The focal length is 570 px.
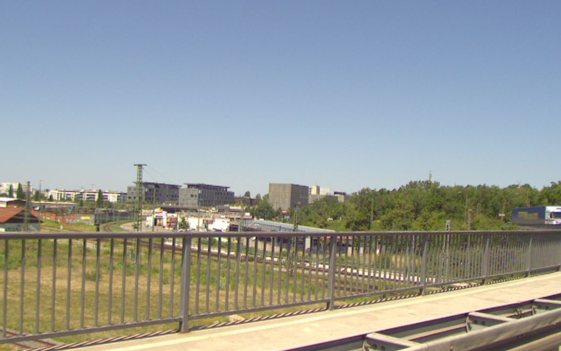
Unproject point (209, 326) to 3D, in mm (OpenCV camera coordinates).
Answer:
(-5529, 11266, 42884)

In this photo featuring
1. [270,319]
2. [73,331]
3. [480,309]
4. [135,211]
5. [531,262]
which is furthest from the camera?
[135,211]

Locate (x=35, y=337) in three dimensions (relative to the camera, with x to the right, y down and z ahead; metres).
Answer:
(-17.21, 10.87, 37.99)

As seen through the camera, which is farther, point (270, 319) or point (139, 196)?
point (139, 196)

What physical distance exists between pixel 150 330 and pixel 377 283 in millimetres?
34776

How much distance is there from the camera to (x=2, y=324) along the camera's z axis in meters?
40.5

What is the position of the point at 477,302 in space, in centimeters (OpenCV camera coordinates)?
(293, 182, 855)

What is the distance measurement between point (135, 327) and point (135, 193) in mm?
36257

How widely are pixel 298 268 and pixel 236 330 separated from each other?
37.1m

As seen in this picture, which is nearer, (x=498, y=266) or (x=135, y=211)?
(x=498, y=266)

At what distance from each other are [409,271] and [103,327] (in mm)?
36312

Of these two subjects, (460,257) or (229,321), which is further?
(229,321)

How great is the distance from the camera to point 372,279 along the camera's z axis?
795 cm

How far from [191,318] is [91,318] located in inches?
314

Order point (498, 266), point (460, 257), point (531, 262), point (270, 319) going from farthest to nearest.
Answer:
point (270, 319), point (531, 262), point (498, 266), point (460, 257)

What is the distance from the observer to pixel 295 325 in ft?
149

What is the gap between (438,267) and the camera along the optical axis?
924cm

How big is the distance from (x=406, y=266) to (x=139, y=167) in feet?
228

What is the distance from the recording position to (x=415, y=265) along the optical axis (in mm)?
8798

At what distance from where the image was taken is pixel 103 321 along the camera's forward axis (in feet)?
137

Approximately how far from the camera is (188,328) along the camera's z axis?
136ft

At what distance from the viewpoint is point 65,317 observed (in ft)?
140

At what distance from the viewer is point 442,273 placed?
9259mm
